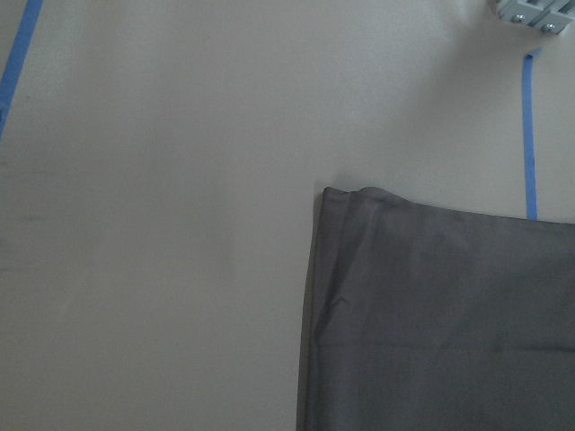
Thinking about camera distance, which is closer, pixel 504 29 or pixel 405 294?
pixel 405 294

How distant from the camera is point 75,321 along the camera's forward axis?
0.251m

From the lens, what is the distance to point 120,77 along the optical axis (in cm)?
29.1

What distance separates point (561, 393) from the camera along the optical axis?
30.8cm

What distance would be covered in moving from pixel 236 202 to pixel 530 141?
25.8 centimetres

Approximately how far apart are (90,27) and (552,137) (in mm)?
382

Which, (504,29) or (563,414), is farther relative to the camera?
(504,29)

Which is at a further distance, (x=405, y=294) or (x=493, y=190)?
(x=493, y=190)

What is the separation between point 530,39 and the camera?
38.3cm

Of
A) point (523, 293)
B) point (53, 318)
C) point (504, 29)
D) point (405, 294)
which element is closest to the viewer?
point (53, 318)

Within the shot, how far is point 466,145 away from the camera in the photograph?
342 millimetres

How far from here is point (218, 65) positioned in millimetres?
310

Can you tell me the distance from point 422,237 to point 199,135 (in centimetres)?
18.0

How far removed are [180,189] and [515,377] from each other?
275 mm

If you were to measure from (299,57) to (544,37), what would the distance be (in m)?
0.241

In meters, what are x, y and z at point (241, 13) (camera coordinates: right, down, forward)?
(-0.036, -0.159, 0.324)

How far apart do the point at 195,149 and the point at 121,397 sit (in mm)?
164

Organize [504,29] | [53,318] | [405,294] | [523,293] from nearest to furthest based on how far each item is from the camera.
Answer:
[53,318]
[405,294]
[523,293]
[504,29]

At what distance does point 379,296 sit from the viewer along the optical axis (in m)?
0.295

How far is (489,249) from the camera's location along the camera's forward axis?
324mm

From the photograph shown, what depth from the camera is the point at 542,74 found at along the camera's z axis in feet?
1.235

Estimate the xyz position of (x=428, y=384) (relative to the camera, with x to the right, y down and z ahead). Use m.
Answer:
(0.097, 0.115, 0.288)

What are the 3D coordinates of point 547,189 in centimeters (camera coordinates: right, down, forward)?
(21.7, -2.4, 34.9)
